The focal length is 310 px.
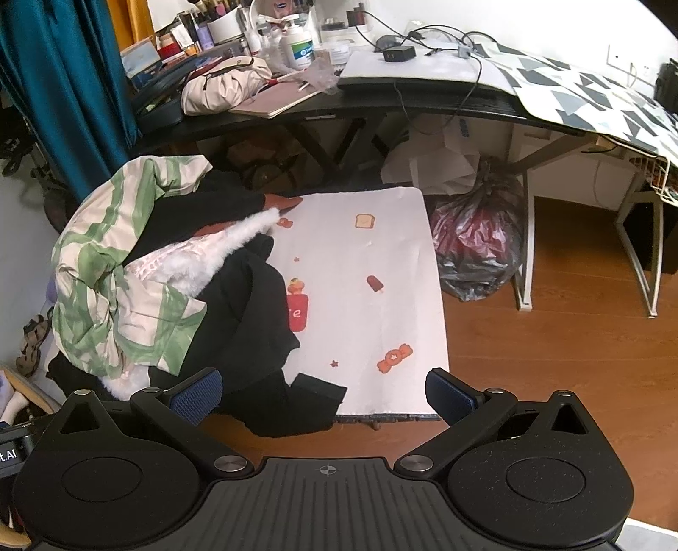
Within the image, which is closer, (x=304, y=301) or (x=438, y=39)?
(x=304, y=301)

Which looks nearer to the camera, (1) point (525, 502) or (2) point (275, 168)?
(1) point (525, 502)

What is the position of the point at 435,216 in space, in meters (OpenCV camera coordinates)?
(0.365, -0.256, 0.966)

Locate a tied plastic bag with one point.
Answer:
(474, 237)

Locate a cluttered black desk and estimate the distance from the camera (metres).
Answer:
(381, 106), 0.527 metres

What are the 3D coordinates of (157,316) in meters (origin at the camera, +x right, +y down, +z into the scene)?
(-0.257, 0.033, 0.447)

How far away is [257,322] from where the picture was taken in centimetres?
45.3

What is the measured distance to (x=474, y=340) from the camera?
0.971m

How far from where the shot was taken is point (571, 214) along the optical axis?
3.790ft

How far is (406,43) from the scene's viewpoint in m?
0.703

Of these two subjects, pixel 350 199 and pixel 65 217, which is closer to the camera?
pixel 350 199

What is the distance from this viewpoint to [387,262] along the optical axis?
59.4cm

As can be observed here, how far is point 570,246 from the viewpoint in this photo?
42.13 inches

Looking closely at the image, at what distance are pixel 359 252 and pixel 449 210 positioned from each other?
1.666 feet

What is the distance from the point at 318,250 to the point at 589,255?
4.104 ft

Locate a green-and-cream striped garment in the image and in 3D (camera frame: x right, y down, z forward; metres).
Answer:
(106, 271), at (-0.375, -0.042, 0.457)

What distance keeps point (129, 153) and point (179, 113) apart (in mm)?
183

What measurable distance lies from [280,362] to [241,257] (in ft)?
0.604

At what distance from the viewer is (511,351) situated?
920 millimetres

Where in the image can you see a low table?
[381,237]

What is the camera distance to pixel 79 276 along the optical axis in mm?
392
